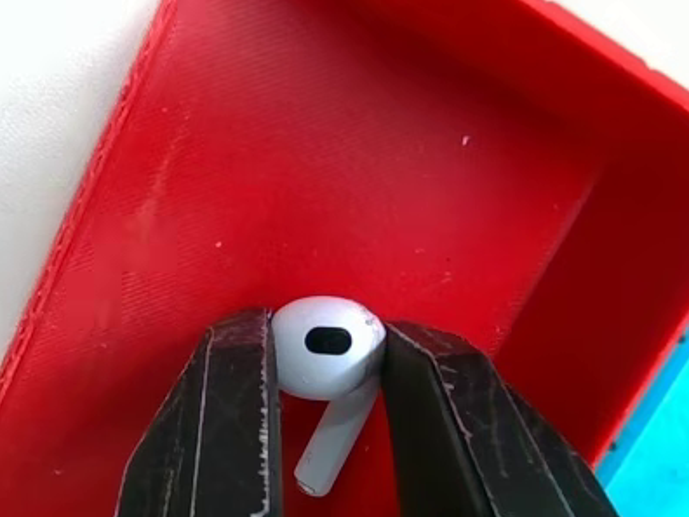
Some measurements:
What depth does the camera see the point at <444, 234> at in centimetres? Format: JSON
Answer: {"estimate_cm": 10.8}
What's the distance to the red tray near <256, 91> from the camera position in centimetres? Format: JSON
Answer: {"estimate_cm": 9.5}
How far into the scene is the point at <72, 202>, counting from the camera in centimetres? Format: JSON
Answer: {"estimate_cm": 9.2}
Depth estimate for the point at <305, 195>, please. (Unit: centimetres) Format: JSON
Answer: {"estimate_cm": 10.1}
Where along the depth axis is the point at <493, 503>, counting from the camera in centimetres? Format: JSON
Answer: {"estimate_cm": 6.3}
What's the distance to the point at <533, 361> from the camera position in centimetres? Format: JSON
Answer: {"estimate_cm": 10.8}
How far does the point at <300, 279> lie from the point of view of this shot in centimetres? Format: JSON
Answer: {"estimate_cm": 10.4}
What distance is the point at <489, 75> from the camera at in centimetres? Format: JSON
Answer: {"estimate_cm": 10.2}
